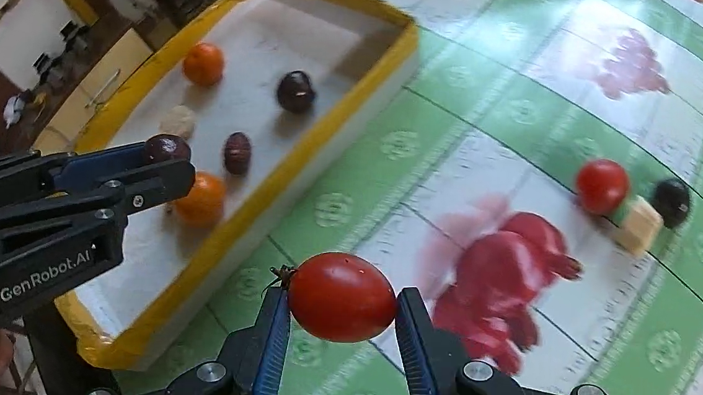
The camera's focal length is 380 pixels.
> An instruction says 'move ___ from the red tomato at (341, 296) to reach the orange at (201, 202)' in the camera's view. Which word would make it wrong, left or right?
right
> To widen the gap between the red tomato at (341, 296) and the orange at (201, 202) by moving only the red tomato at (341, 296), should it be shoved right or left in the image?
right
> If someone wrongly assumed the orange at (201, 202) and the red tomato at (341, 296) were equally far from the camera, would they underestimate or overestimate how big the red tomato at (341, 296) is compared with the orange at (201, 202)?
overestimate
